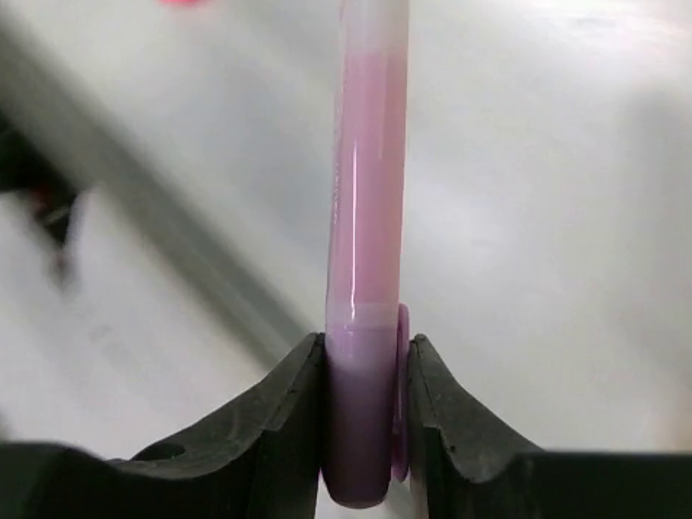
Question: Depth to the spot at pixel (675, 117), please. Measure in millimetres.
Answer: It's roughly 237 millimetres from the lens.

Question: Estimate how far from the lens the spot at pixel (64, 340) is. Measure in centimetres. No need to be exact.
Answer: It's roughly 65 centimetres from the lens.

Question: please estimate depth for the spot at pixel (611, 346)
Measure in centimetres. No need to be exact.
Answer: Looks like 27 centimetres.

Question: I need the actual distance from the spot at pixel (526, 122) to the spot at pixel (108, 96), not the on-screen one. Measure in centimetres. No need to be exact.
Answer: I'd say 37 centimetres.

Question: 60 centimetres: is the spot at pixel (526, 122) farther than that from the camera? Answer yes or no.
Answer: no

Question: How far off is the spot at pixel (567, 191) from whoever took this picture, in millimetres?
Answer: The spot at pixel (567, 191) sits about 273 millimetres away.

